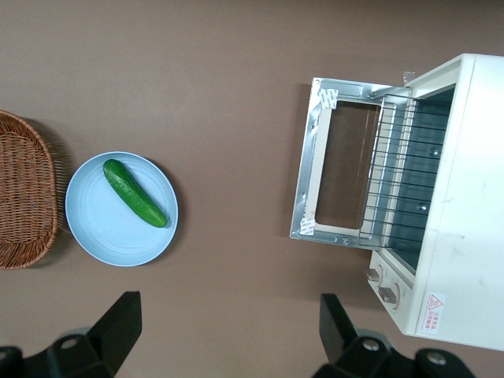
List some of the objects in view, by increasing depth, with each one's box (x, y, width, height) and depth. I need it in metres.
white toaster oven: [291, 54, 213, 296]; 0.514 m
green cucumber: [103, 159, 66, 69]; 0.564 m
blue plate: [65, 152, 113, 115]; 0.614 m
brown wicker basket: [0, 110, 58, 159]; 0.616 m

